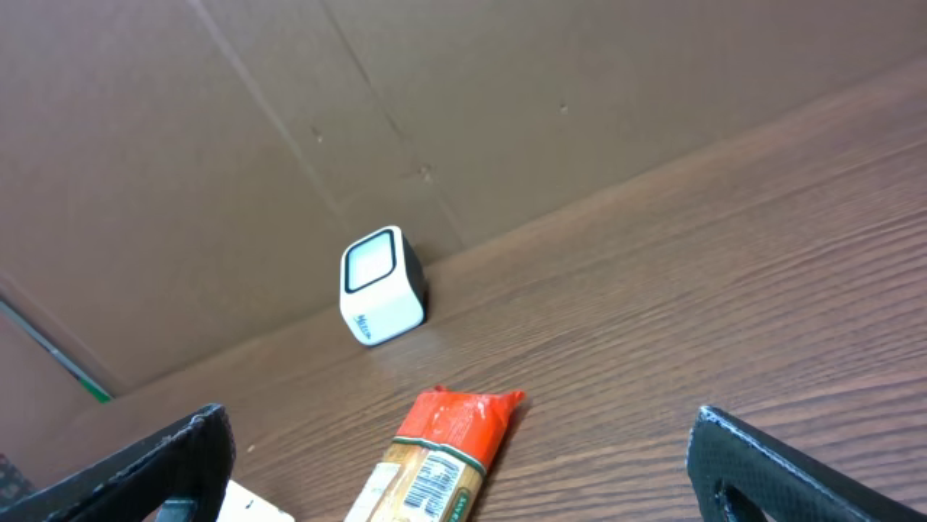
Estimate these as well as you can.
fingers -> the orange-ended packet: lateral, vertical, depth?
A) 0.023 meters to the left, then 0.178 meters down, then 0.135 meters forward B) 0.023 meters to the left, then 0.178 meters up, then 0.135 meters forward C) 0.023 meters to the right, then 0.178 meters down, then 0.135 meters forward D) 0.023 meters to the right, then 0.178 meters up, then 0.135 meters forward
A)
